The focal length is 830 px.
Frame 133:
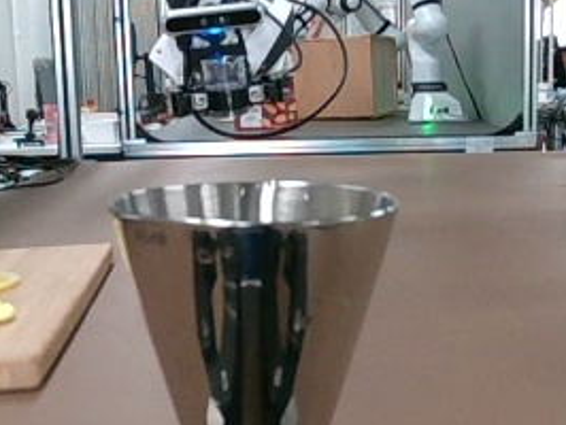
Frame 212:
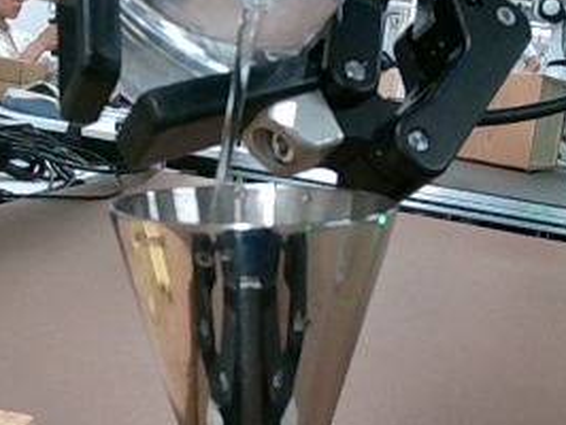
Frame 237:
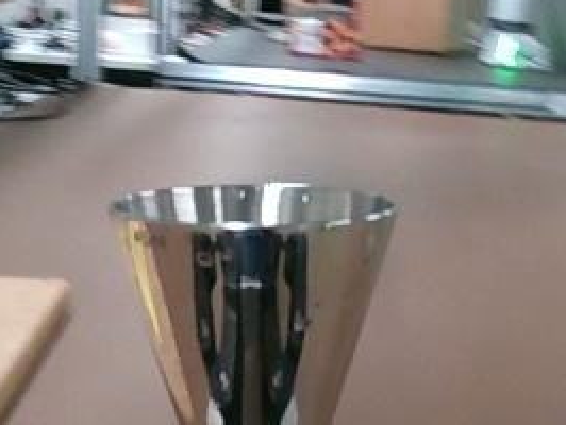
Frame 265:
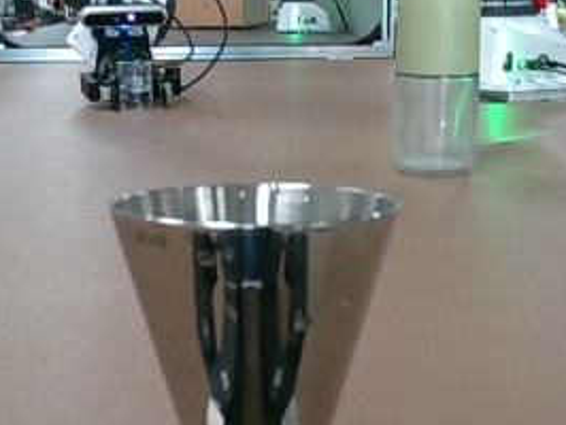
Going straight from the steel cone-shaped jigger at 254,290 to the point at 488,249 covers 40.1cm.
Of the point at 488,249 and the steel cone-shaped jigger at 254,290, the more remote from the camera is the point at 488,249.
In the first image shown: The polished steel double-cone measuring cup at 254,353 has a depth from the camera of 11.3cm.
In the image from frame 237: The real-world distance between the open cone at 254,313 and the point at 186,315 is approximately 1.0cm.
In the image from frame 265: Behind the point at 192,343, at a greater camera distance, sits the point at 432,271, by 34.2cm.
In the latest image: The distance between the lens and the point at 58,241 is 51.8cm.
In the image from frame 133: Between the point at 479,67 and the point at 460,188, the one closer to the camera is the point at 460,188.
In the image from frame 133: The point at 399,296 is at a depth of 62.5cm.
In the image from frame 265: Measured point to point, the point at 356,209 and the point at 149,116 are 93.1cm apart.
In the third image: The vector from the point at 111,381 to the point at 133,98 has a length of 102.7cm.
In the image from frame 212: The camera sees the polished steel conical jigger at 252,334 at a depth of 11.4cm.
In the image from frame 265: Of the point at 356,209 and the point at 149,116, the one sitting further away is the point at 149,116.
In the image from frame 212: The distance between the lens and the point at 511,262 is 108.5cm.
